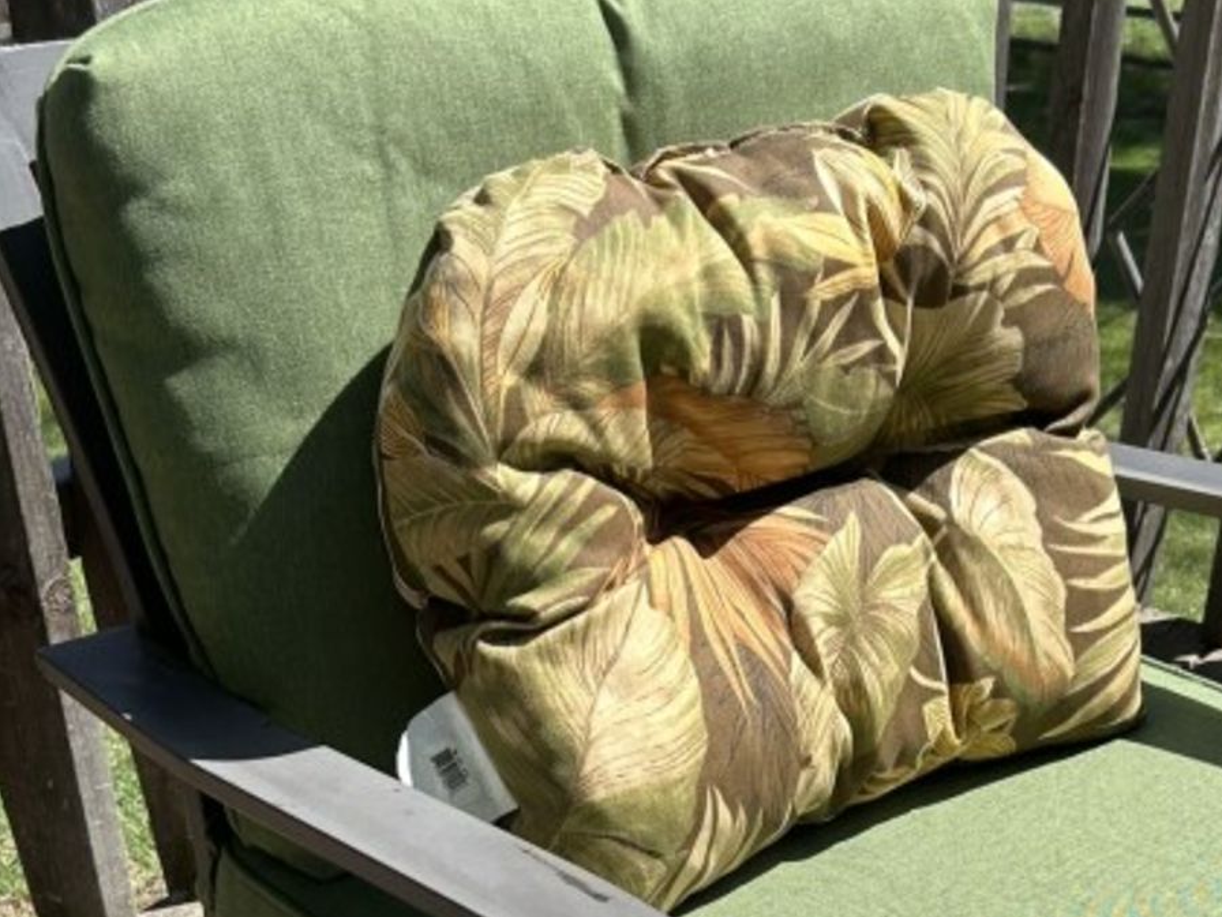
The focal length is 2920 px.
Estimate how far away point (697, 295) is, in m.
1.689
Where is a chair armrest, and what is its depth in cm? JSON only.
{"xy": [498, 897], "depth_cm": 147.8}
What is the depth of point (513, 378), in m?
1.622
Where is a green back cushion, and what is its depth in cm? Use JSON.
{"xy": [341, 206], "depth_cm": 166.8}
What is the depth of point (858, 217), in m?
1.758
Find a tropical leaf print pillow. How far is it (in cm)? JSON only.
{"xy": [757, 478], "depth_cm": 176.3}
